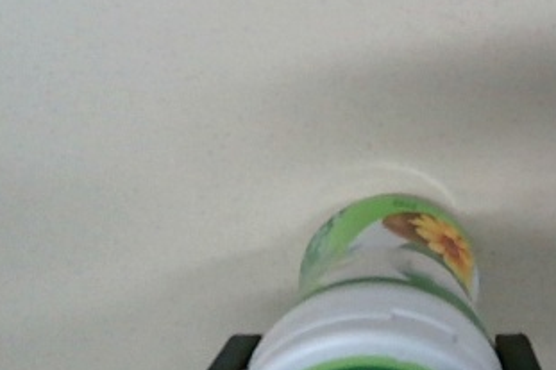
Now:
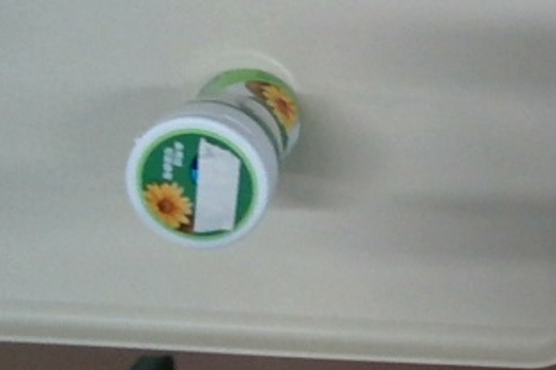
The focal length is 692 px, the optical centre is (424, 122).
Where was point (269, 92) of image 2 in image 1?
[424, 227]
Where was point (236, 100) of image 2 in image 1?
[392, 264]
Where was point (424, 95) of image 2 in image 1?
out of view
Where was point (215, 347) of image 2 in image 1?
out of view
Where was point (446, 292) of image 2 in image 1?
out of view
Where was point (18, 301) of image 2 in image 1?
out of view
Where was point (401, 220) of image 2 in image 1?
out of view
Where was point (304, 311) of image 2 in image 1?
out of view
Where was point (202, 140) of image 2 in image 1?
out of view
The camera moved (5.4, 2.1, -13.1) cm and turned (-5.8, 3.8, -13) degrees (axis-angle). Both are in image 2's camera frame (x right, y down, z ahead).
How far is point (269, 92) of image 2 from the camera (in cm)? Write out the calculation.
Match in image 1: (424, 227)
Lens distortion: small
Without the rotation = (424, 227) rotated by (5.8, -3.8, 13) degrees = (363, 149)
Shift in x = 363 - 269 = 94 px
Pixels from centre = 363 - 424 = -61 px
Depth = (focal length * move right - pixels from centre * move ahead) / shift = (692 * 5.4 - (-61) * (-13.1)) / 94 = (3736.8 - 799.1) / 94 = 2937.7 / 94 = 31.3 cm
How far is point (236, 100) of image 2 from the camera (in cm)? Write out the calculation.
Match in image 1: (392, 264)
Lens distortion: small
Without the rotation = (392, 264) rotated by (5.8, -3.8, 13) degrees = (324, 178)
Shift in x = 324 - 236 = 88 px
Pixels from centre = 324 - 424 = -100 px
Depth = (focal length * move right - pixels from centre * move ahead) / shift = (692 * 5.4 - (-100) * (-13.1)) / 88 = (3736.8 - 1310) / 88 = 2426.8 / 88 = 27.6 cm
